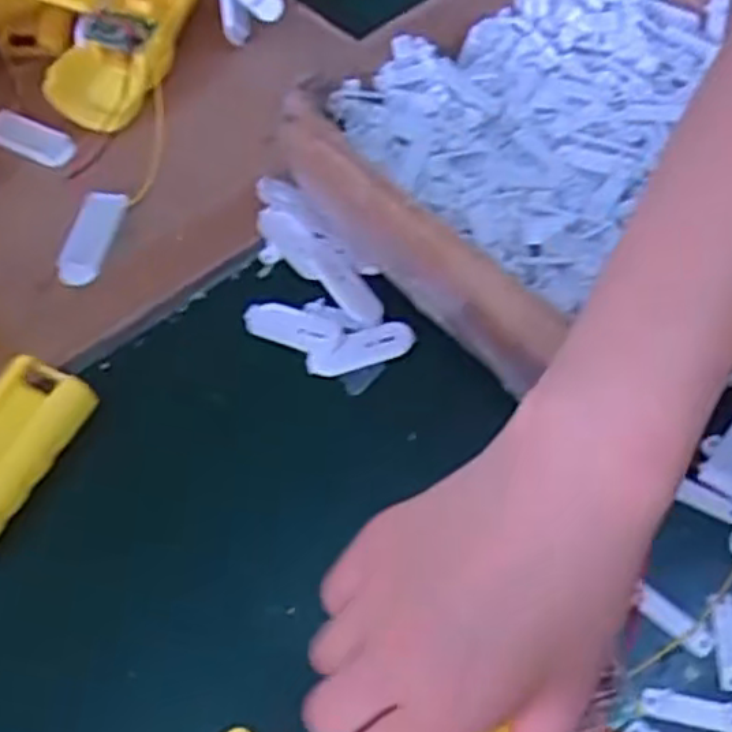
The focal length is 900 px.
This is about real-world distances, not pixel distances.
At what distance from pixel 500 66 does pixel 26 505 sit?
0.318 metres

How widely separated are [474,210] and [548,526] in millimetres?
186

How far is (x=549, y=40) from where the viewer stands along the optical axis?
479 mm

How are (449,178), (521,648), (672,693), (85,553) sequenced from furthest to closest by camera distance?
(449,178) → (85,553) → (672,693) → (521,648)

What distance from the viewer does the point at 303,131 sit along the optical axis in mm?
400

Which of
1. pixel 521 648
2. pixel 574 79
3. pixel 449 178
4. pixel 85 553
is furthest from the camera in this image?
pixel 574 79

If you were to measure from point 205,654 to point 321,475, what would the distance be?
8.9 centimetres

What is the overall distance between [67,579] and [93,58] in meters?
0.299

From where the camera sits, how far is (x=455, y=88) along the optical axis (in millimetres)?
446

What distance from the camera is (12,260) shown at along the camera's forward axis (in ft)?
1.482

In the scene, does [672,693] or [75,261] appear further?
[75,261]

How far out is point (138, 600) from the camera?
364mm

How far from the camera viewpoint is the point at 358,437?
0.406 meters

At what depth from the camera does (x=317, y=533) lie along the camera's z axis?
15.01 inches

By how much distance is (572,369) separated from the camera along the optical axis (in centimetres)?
26.8

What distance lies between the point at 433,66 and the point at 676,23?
0.135m

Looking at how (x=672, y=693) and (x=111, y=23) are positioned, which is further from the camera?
(x=111, y=23)

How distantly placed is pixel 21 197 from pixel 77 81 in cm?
7.8

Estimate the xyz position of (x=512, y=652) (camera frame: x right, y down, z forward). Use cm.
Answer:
(4.2, 8.2, 25.9)

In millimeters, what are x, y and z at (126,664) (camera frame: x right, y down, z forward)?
(-94, 117, 352)

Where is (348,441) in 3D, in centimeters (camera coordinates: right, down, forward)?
(-0.8, 3.4, 40.5)

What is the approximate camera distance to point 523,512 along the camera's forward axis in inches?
10.23

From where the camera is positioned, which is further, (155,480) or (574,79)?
(574,79)
